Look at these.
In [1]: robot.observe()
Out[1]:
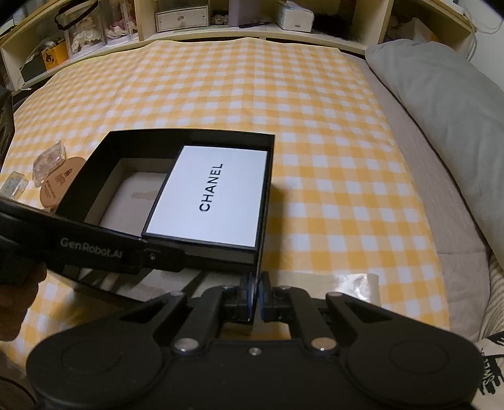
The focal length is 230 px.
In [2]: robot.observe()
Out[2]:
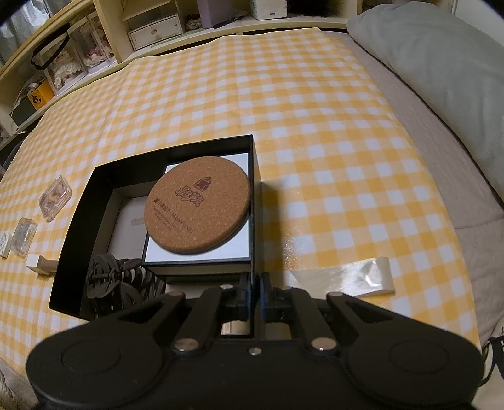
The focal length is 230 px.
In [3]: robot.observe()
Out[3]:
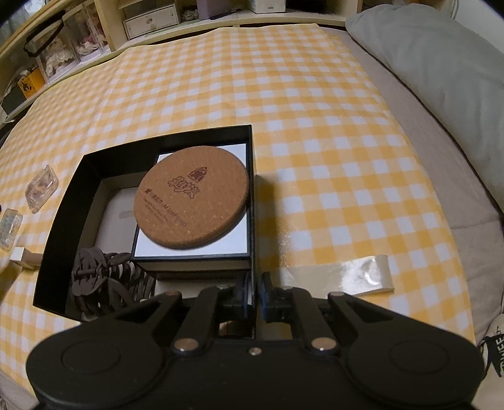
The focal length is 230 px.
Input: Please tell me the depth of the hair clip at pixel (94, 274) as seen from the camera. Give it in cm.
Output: That's 15.4 centimetres.
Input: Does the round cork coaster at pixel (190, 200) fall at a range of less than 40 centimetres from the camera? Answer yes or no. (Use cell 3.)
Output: yes
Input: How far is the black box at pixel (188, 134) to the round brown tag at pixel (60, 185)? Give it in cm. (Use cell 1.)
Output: The distance is about 22.0 centimetres.
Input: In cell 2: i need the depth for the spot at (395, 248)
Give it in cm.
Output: That's 20.2 centimetres.
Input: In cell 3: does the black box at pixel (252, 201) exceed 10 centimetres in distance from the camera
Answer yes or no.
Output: yes
